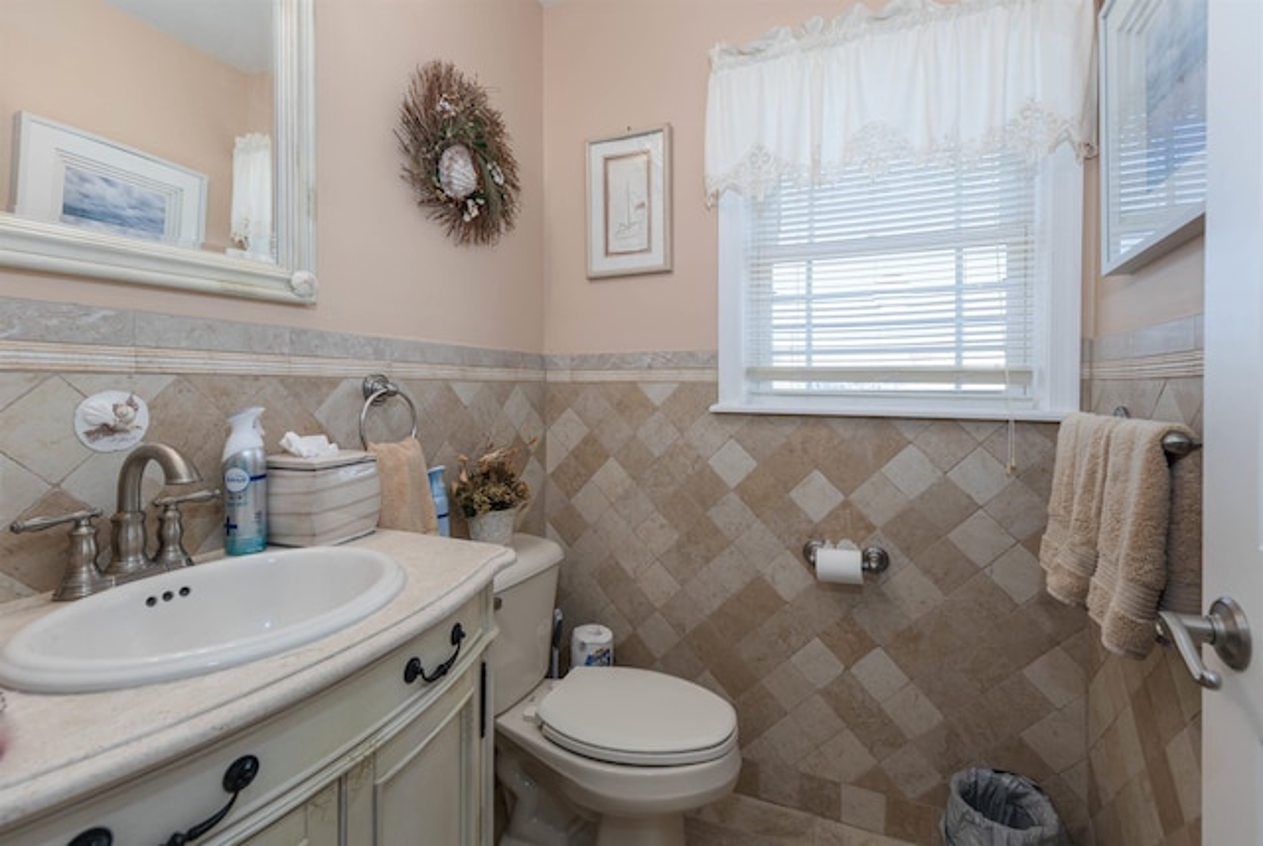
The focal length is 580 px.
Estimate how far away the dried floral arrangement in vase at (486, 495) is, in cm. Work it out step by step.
Opposite edges: (491, 446), (491, 543)
Real size ~ 27.2 cm
Apparent size = 543 - 446 = 97 px
Distance from the camera = focal length * real size / apparent size = 580 * 27.2 / 97 = 162.6 cm
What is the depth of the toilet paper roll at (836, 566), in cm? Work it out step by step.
Opposite edges: (814, 566), (862, 566)
Real size ~ 13.3 cm
Apparent size = 862 - 814 = 48 px
Distance from the camera = focal length * real size / apparent size = 580 * 13.3 / 48 = 160.7 cm
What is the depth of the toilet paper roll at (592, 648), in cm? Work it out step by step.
Opposite edges: (570, 645), (614, 645)
Real size ~ 13.8 cm
Apparent size = 614 - 570 = 44 px
Distance from the camera = focal length * real size / apparent size = 580 * 13.8 / 44 = 181.9 cm
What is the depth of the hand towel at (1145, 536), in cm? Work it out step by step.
Opposite edges: (1150, 421), (1123, 655)
Real size ~ 33.8 cm
Apparent size = sqrt((1150 - 1123)**2 + (655 - 421)**2) = 236 px
Distance from the camera = focal length * real size / apparent size = 580 * 33.8 / 236 = 83.1 cm
